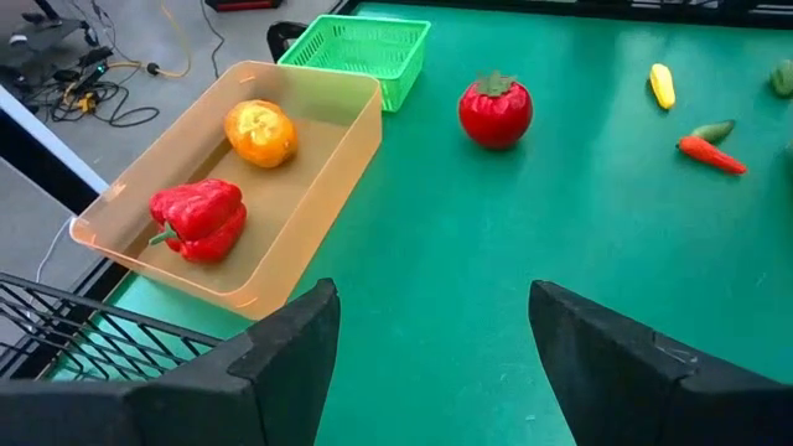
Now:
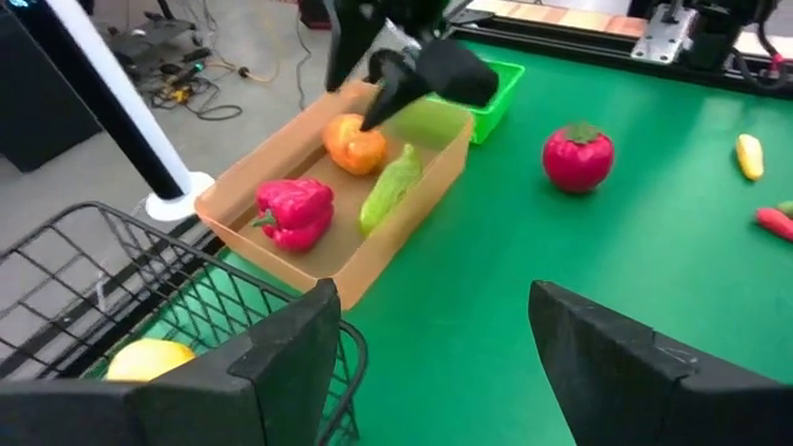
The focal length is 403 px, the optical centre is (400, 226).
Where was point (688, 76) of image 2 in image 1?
[595, 11]
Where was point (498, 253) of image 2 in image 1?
[428, 227]
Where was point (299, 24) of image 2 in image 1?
[205, 7]
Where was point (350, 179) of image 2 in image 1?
[260, 172]
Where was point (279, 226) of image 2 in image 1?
[181, 238]
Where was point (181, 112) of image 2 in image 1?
[89, 122]
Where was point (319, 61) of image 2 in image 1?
[235, 46]
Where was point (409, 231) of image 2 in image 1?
[330, 219]
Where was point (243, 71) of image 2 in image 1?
[152, 67]
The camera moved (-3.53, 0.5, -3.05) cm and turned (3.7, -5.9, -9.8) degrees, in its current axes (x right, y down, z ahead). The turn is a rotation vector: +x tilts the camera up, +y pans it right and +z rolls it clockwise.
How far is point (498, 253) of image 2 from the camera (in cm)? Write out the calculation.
Match in image 1: (428, 227)
Lens distortion: small
Corrected for the turn = (428, 227) rotated by (-3.7, 5.9, 9.8) degrees = (467, 262)
Disparity in x = 467 - 498 = -31 px
Pixels from centre = 467 - 400 = 67 px
Depth = (focal length * move right - pixels from centre * move ahead) / disparity = (403 * (-3.53) - 67 * (-3.05)) / (-31) = (-1422.59 - (-204.35)) / (-31) = -1218.24 / (-31) = 39.3 cm
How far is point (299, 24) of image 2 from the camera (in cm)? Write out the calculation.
Match in image 1: (205, 7)
Lens distortion: small
Corrected for the turn = (205, 7) rotated by (-3.7, 5.9, 9.8) degrees = (294, 23)
Disparity in x = 294 - 299 = -5 px, too small to triangulate
Depth by eye: about 289.2 cm
